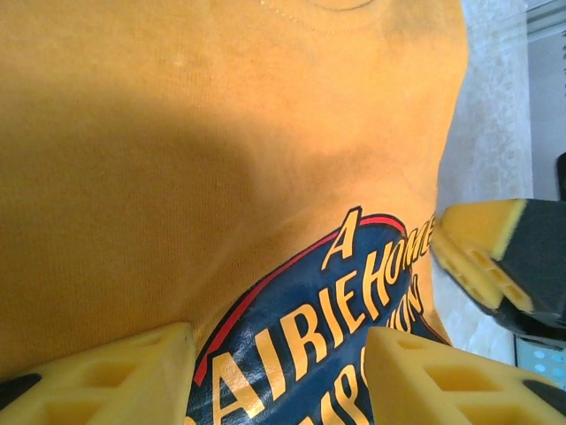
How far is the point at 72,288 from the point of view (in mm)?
76

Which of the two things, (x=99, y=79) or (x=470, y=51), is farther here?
(x=470, y=51)

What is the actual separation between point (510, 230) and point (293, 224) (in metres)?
0.122

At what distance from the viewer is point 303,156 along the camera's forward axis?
122 millimetres

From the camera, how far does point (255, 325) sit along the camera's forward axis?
10.7cm

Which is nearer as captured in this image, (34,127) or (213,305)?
(34,127)

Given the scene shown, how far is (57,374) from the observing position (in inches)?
2.58

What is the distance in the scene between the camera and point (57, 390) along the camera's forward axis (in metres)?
0.061

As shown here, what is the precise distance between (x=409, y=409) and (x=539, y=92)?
67.6 centimetres

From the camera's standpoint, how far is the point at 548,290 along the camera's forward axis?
161mm

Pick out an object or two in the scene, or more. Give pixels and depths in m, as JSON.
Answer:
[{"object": "mustard-orange short-sleeved cloth t-shirt", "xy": [176, 176], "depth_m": 0.091}]

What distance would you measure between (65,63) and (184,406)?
0.085 meters

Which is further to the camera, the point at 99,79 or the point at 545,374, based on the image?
the point at 545,374

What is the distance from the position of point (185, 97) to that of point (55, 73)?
0.095ft

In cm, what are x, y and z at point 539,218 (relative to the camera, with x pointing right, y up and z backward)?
(13.0, -0.1, -17.0)

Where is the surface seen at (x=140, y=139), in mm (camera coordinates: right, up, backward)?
(-33, 18, -84)

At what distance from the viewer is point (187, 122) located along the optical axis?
92 millimetres

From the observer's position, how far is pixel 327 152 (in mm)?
130
